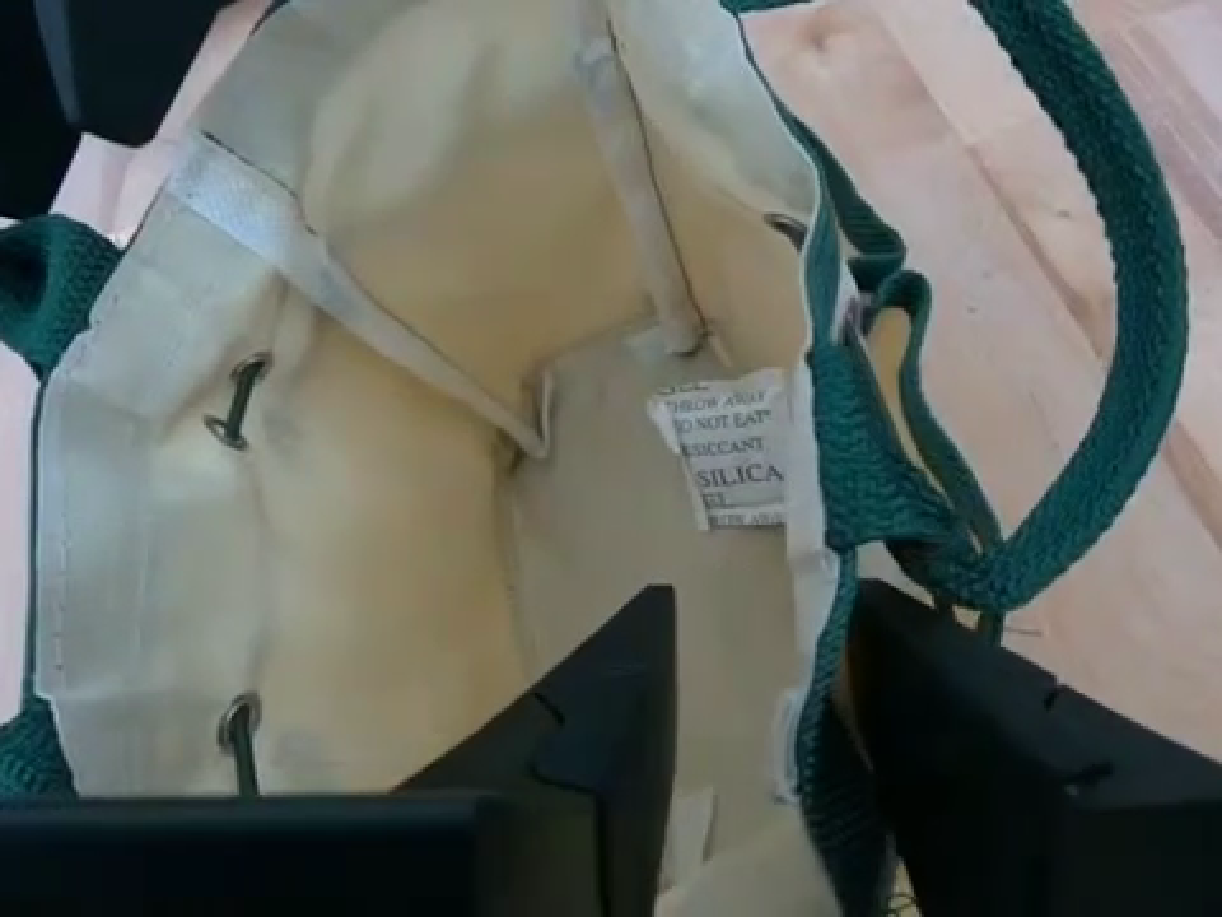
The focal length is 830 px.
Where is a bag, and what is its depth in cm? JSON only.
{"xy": [464, 368], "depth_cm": 23.9}
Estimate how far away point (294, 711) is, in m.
0.157
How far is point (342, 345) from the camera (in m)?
0.199
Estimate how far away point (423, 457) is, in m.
0.224
